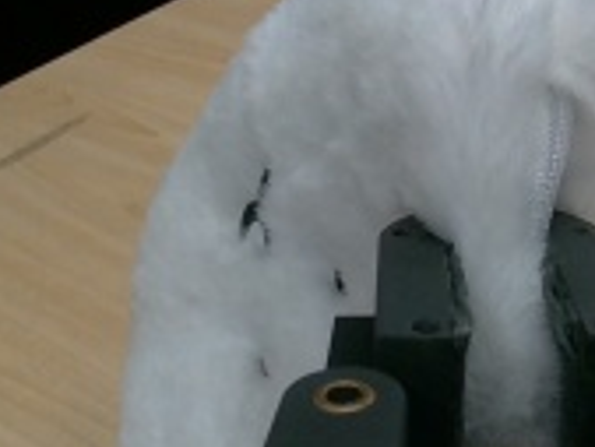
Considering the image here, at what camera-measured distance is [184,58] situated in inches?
20.38

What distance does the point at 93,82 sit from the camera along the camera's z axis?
0.503 metres

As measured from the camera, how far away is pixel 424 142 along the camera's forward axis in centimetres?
9.1

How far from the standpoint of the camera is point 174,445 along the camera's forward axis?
6.01 inches

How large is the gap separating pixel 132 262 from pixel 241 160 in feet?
0.740

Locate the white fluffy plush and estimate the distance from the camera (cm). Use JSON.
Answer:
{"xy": [385, 167], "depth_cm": 9.9}

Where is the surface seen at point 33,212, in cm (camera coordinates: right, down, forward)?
(-12.7, -0.5, 40.2)

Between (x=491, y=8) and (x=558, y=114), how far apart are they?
0.016 meters

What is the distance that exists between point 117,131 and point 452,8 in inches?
14.89

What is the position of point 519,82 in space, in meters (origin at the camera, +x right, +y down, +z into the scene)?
(0.026, -0.017, 0.088)

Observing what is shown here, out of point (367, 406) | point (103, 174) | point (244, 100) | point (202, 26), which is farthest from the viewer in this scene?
point (202, 26)

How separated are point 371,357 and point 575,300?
2.3 centimetres

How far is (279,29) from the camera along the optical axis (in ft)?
0.444

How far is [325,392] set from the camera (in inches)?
2.83

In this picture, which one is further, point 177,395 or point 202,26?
point 202,26

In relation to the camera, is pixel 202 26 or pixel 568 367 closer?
pixel 568 367

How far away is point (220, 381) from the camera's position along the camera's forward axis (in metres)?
0.146

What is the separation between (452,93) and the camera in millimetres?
90
